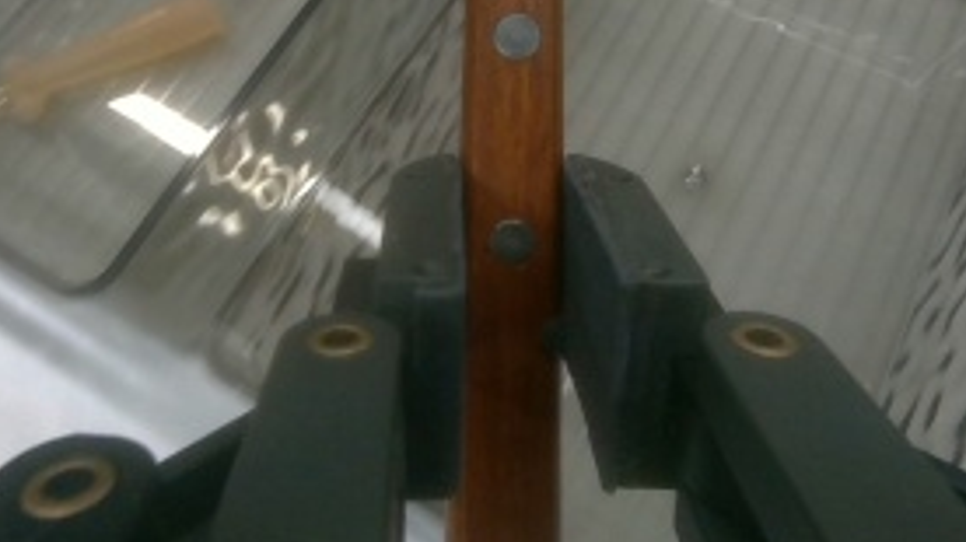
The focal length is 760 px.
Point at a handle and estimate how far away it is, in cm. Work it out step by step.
Position in the image: (180, 26)
Edge pixels: (7, 99), (219, 8)
Apparent span = √((219 - 7)² + (99 - 8)²) = 231 px
Physical span ≈ 8.1 cm
Depth = focal length × physical span / apparent span = 760 × 8.1 / 231 = 26.6 cm
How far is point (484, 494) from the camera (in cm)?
8.6
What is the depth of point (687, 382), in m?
0.069
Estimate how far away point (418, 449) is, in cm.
7.0
